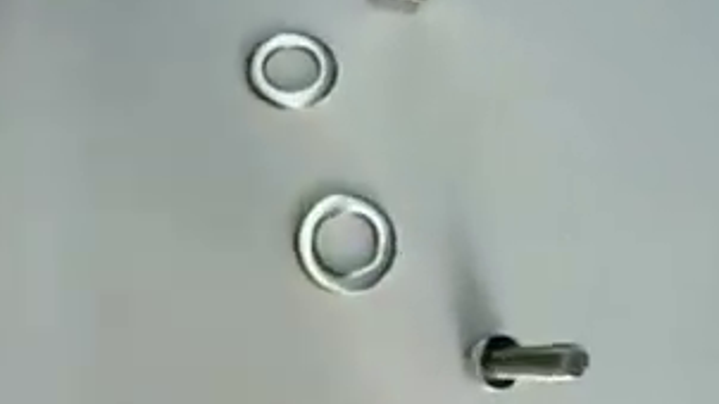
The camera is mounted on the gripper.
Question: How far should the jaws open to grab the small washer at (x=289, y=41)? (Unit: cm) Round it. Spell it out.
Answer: Three centimetres.

